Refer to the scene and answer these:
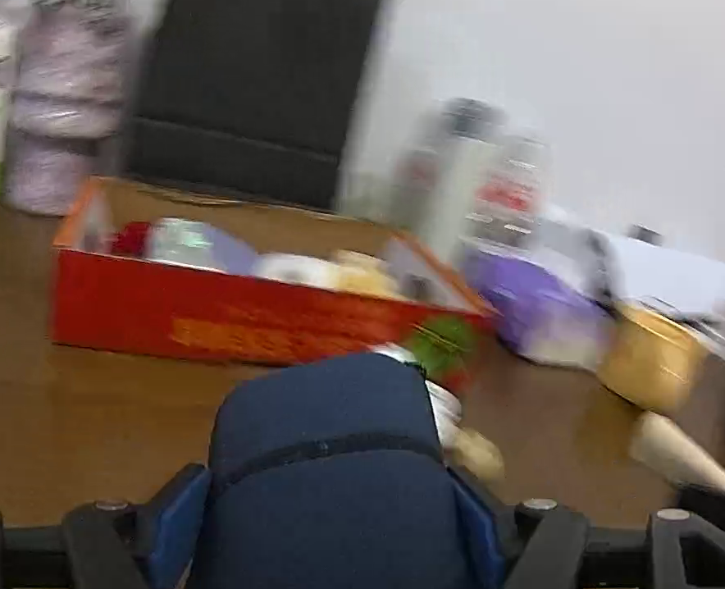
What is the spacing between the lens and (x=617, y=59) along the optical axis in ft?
2.698

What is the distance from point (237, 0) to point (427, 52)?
0.897ft

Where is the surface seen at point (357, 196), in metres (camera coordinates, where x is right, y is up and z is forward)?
(-0.006, 0.120, 0.747)

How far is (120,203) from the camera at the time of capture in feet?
1.820

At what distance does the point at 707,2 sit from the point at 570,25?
0.968ft

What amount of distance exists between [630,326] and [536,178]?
328 millimetres

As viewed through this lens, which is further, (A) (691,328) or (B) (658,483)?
(A) (691,328)

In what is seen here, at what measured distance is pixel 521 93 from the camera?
0.811 meters

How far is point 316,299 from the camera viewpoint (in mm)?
416

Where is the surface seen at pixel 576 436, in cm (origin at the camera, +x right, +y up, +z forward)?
(17.2, -11.2, 46.0)

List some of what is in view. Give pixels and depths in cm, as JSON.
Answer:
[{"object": "blue case", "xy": [330, 474], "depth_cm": 11.7}]

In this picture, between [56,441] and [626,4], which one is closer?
[56,441]

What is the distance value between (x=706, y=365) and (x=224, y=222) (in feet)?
2.164

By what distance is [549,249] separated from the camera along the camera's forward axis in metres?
0.651

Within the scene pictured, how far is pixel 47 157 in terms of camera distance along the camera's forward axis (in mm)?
593

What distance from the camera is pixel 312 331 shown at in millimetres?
426

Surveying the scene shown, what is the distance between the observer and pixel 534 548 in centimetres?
8.5

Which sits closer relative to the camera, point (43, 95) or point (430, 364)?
point (430, 364)
